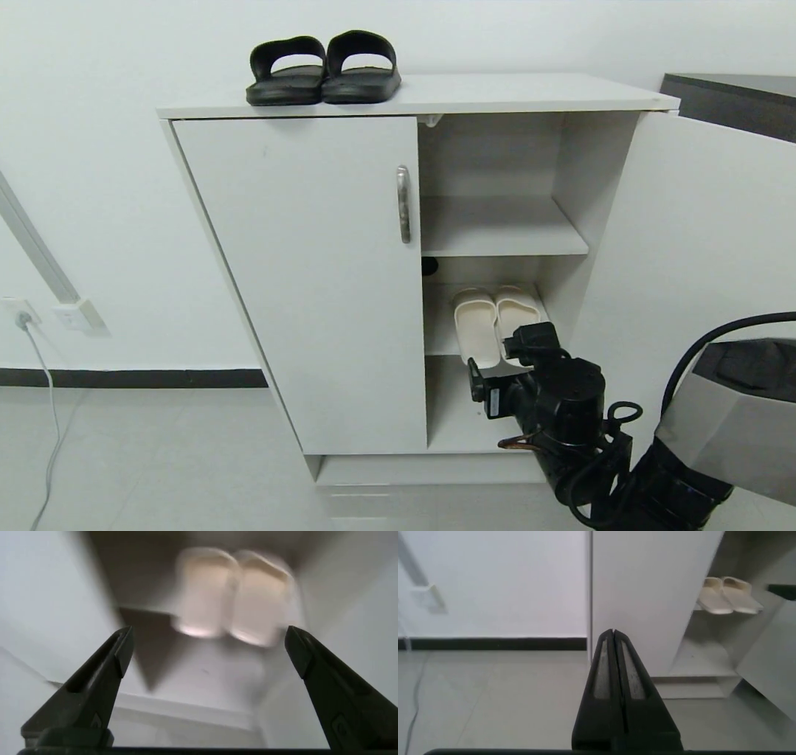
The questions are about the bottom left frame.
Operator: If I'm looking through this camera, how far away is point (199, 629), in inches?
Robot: approximately 11.0 inches
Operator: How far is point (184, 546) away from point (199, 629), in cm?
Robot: approximately 11.0 centimetres
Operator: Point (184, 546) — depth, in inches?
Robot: approximately 10.6 inches
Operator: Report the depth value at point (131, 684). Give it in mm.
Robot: approximately 495 millimetres
